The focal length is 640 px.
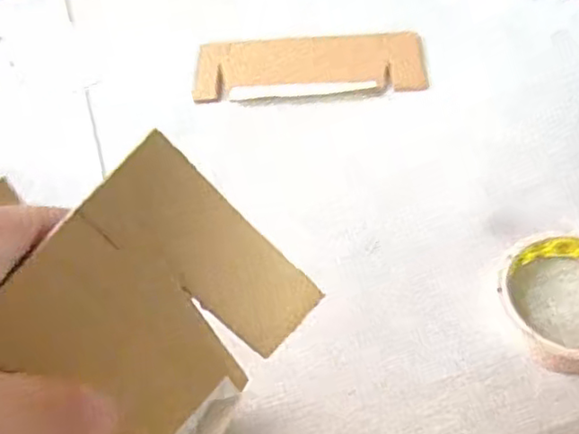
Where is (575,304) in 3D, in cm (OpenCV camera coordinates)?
(17.6, 5.4, 38.3)

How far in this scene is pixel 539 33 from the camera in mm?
557

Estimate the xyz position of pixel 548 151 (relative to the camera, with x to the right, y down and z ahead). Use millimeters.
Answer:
(193, -49, 467)

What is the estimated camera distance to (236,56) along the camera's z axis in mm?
566

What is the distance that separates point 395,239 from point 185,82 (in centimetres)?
24.8

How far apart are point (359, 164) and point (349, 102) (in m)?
0.069

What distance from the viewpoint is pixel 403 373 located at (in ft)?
1.181

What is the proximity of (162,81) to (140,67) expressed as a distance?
0.103ft

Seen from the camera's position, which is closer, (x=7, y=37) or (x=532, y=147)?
(x=532, y=147)

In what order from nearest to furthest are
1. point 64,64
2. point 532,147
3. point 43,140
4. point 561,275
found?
point 561,275 < point 532,147 < point 43,140 < point 64,64

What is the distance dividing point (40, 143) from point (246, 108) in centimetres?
16.8

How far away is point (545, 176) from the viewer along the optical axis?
451 mm

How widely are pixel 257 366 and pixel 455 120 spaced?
257mm

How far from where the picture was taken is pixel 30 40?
62.3 cm

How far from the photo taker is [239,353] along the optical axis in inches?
14.63

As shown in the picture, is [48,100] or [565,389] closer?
[565,389]

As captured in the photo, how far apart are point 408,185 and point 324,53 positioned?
0.162 meters

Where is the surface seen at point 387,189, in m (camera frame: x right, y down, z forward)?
(0.071, -0.020, 0.459)

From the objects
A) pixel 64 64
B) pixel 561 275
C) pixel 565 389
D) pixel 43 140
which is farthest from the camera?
pixel 64 64

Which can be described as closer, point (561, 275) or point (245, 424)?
point (245, 424)

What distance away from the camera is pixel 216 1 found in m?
0.630

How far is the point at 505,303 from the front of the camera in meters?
0.367

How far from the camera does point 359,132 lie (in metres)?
0.494
